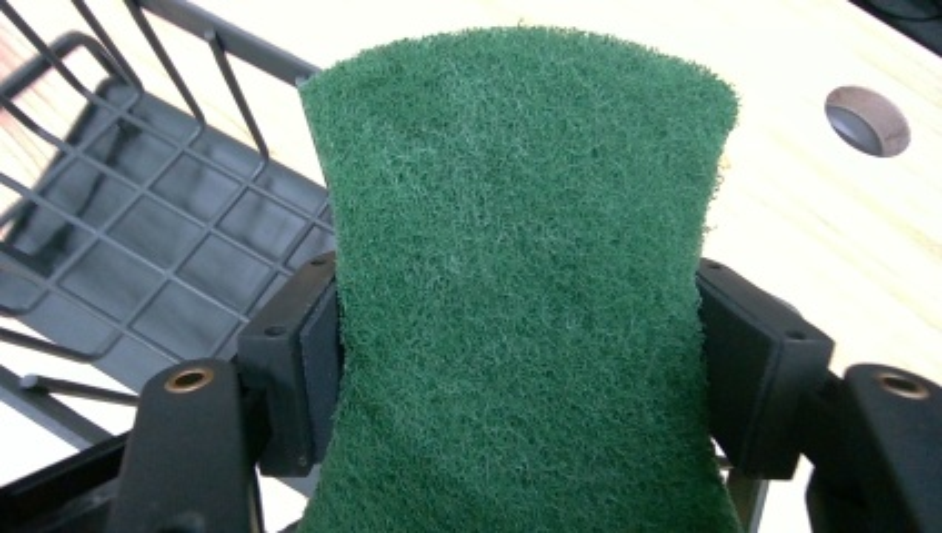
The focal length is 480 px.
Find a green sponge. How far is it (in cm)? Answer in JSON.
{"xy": [518, 141], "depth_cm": 7.1}
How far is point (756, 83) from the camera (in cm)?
27.6
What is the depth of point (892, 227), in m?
0.25
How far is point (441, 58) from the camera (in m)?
0.07
